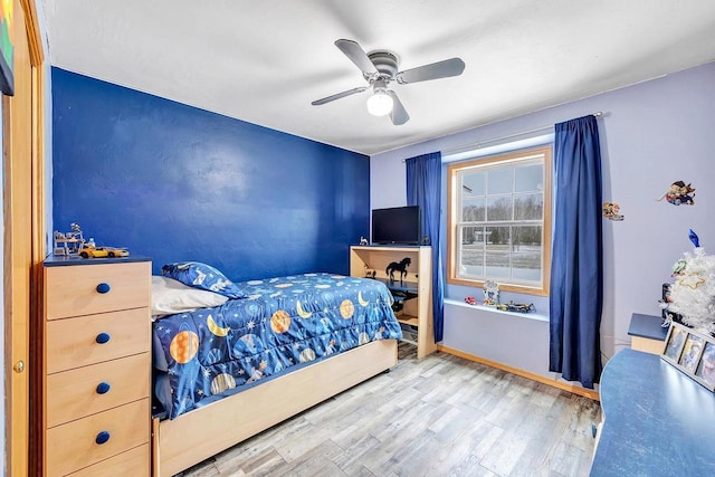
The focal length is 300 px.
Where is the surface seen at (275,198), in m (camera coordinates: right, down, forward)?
(-0.91, -0.45, 3.28)

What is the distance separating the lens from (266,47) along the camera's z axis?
1840 mm

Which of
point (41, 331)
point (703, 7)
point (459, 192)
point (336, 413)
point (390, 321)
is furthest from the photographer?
point (459, 192)

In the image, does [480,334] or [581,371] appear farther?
[480,334]

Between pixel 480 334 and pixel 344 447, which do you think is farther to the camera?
pixel 480 334

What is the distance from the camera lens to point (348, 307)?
254cm

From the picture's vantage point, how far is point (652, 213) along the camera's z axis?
2.22m

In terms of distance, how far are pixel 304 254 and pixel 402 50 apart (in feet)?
7.86

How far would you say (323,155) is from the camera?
3750 mm

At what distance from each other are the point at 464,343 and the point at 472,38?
2.85 meters

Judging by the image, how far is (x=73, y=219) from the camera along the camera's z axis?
2.11 metres

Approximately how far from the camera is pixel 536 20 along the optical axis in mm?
1598

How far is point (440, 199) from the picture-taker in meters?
3.47

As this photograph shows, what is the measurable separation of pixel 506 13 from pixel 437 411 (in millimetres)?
2609

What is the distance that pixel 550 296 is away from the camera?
8.64 feet

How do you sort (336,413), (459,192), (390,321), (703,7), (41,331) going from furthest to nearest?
(459,192)
(390,321)
(336,413)
(703,7)
(41,331)

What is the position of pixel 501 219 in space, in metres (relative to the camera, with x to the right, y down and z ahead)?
(1.58, -0.21, 3.26)

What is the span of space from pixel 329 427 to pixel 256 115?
9.10ft

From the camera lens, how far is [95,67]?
2.05 m

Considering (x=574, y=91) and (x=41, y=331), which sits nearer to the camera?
(x=41, y=331)

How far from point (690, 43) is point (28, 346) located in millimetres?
3778

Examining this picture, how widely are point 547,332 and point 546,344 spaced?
0.37 ft

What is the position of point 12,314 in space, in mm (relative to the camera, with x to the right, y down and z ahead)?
(-1116, 246, 957)
